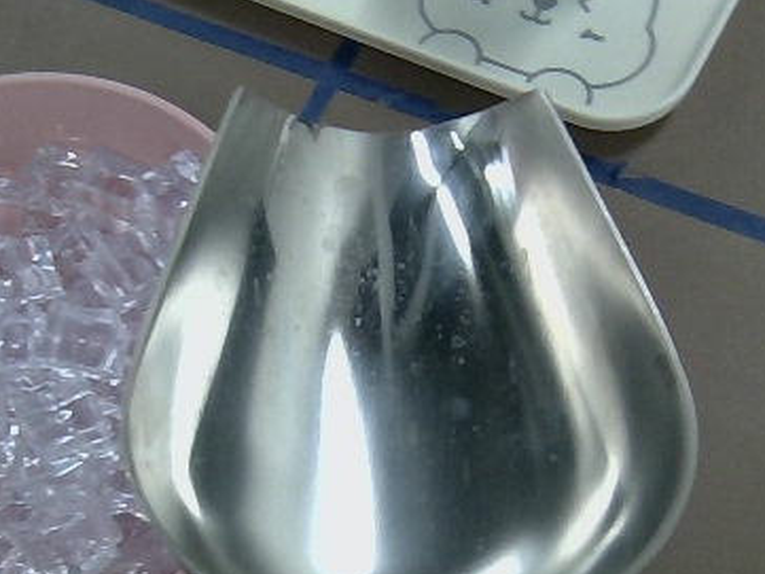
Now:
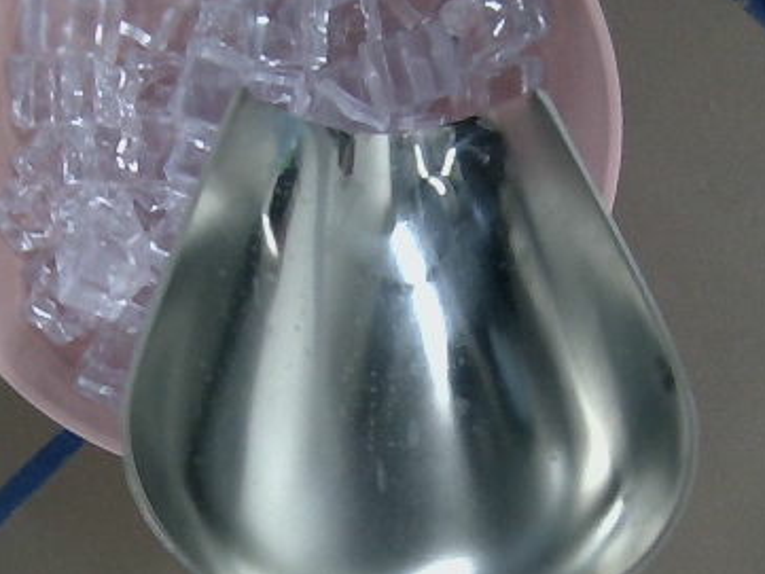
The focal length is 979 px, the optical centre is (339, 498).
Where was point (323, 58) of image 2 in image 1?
[57, 287]
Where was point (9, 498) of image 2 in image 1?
out of view
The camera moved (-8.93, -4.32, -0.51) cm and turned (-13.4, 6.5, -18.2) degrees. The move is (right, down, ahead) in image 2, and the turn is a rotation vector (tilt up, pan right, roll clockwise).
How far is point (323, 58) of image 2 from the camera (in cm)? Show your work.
Match in image 1: (57, 287)
Lens distortion: small
Corrected for the turn = (57, 287) rotated by (13.4, -6.5, 18.2) degrees = (31, -91)
Shift in x = 31 - 323 = -292 px
Pixels from centre = 31 - 339 = -308 px
Depth = (focal length * move right - pixels from centre * move ahead) / shift = (979 * (-8.93) - (-308) * (-0.51)) / (-292) = (-8742.47 - 157.08) / (-292) = -8899.55 / (-292) = 30.5 cm
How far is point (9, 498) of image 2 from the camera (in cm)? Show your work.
Match in image 1: out of view, so can't triangulate
Depth ≈ 36.6 cm
